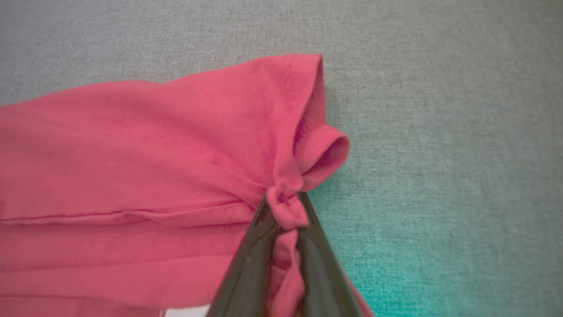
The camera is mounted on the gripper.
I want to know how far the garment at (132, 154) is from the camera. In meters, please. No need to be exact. 0.10
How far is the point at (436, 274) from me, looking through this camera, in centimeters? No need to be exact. 9
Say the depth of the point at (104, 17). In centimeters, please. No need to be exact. 16
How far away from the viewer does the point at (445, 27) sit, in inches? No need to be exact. 5
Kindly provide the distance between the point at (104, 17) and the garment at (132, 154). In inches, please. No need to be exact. 5
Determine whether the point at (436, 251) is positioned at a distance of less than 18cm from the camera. yes
